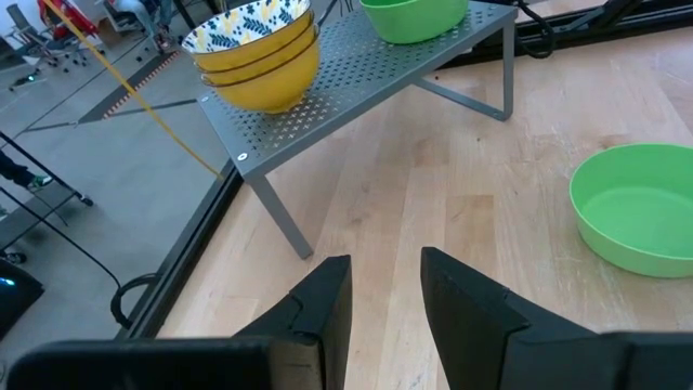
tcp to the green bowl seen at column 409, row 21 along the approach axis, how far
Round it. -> approx. 0.27 metres
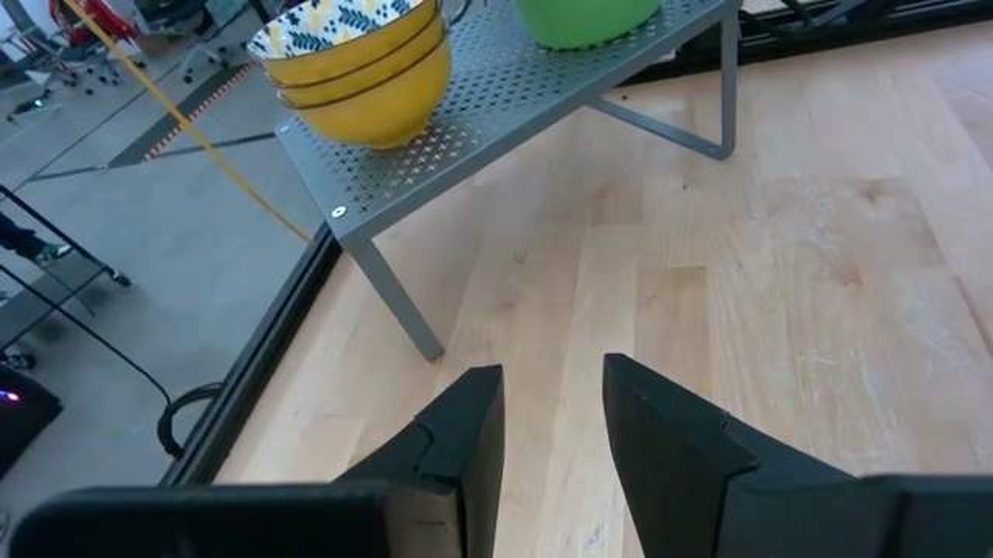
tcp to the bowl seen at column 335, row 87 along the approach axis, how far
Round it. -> approx. 0.20 metres
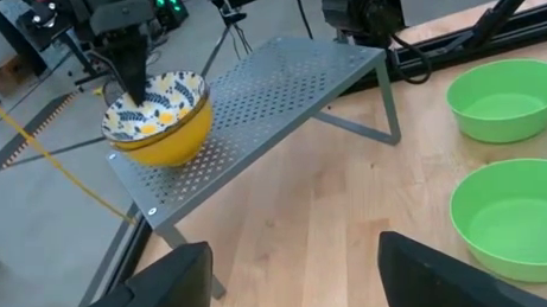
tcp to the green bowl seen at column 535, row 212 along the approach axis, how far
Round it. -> approx. 0.23 metres
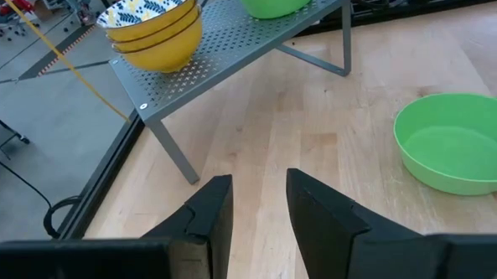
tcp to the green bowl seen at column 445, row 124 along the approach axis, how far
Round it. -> approx. 0.20 metres
